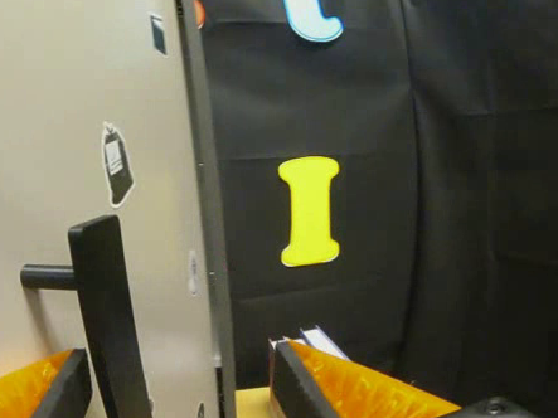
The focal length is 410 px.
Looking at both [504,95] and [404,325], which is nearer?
[504,95]

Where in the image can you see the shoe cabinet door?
(40, 124)

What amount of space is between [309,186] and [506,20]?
64.5 cm

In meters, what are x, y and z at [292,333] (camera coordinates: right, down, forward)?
(0.049, 0.365, 1.027)

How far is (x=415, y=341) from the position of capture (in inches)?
42.15

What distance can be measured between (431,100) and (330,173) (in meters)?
0.34

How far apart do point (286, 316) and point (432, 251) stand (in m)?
0.41

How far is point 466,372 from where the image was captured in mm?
899

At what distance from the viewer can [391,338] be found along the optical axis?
3.591 feet

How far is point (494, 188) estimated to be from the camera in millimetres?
838

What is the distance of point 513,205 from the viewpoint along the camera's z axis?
2.611 feet

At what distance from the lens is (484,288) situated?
873mm

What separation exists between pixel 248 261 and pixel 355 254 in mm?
272

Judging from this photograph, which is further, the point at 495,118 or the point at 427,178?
the point at 427,178

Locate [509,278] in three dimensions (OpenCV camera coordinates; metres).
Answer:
(0.525, 0.183, 0.809)

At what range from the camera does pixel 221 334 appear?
451 mm

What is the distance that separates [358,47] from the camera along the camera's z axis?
948 millimetres

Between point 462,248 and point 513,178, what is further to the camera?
point 462,248
